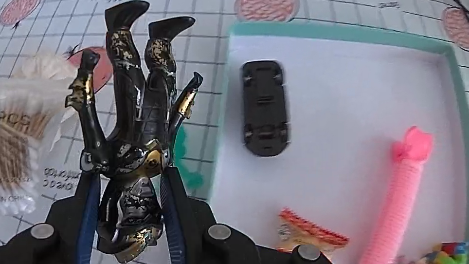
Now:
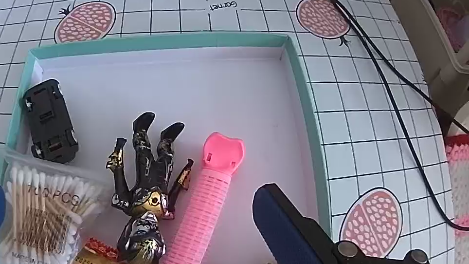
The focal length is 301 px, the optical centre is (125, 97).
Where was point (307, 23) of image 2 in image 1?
[451, 33]
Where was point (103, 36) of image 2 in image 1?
[291, 19]
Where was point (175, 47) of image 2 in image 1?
[367, 42]
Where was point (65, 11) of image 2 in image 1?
out of view
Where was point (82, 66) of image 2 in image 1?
[281, 47]
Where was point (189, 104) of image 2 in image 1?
[379, 99]
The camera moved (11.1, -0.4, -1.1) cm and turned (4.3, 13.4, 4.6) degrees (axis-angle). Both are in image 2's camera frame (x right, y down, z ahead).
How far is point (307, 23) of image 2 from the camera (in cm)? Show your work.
Same point in image 1: (451, 33)
Lens distortion: too large to triangulate
Estimated depth ≈ 26.0 cm
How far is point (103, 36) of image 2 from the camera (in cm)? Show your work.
Same point in image 1: (291, 19)
Lens distortion: too large to triangulate
Estimated depth ≈ 29.3 cm
